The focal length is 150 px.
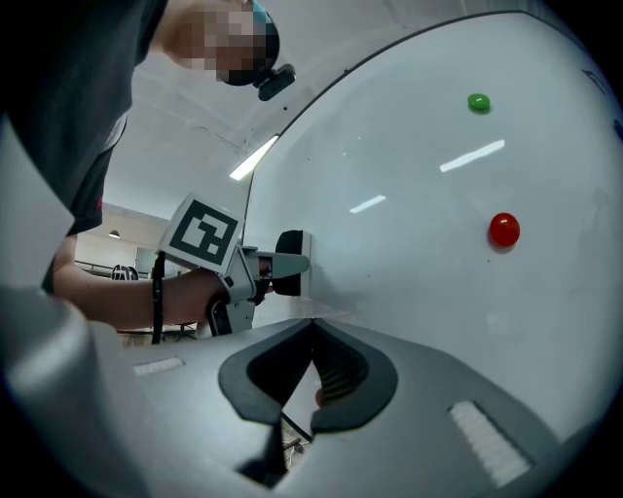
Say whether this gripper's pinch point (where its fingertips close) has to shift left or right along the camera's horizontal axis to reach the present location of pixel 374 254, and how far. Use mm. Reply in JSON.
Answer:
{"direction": "right", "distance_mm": 80}

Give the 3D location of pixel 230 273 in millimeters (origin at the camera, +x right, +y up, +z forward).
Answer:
(-78, -27, 126)

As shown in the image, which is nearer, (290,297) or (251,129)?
(290,297)

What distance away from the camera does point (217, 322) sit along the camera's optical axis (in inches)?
5.23

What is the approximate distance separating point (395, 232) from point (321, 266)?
0.389 feet

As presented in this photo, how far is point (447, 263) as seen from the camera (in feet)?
0.362

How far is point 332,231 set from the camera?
0.222 meters

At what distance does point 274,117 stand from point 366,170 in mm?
2736

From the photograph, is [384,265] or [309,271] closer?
[384,265]

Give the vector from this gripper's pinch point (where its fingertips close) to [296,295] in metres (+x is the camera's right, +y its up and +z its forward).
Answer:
(-0.019, -0.025, 0.112)

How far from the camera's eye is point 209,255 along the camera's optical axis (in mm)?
112

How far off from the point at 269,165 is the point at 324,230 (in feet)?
1.372

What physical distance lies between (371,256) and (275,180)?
14.71 inches

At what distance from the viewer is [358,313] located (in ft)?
0.548

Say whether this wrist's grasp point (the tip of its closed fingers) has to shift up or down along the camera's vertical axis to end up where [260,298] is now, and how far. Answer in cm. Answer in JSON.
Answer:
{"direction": "down", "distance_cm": 3.1}

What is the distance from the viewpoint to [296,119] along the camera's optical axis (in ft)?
1.345

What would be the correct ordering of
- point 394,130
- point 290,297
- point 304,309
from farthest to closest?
point 290,297, point 304,309, point 394,130

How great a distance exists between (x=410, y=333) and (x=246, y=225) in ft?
1.961

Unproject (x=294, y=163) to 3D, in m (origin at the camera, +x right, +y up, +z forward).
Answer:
(-0.049, 0.210, 0.353)

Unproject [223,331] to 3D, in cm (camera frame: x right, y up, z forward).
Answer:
(-9.9, -9.6, 13.4)

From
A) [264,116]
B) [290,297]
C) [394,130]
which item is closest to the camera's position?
[394,130]

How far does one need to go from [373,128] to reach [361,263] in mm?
213

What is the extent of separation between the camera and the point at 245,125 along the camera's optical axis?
1986mm

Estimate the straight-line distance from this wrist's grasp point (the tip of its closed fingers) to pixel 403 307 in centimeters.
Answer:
10.5

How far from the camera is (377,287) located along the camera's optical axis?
0.517 feet

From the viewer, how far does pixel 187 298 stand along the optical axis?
12.0 centimetres

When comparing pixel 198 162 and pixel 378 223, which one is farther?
pixel 198 162
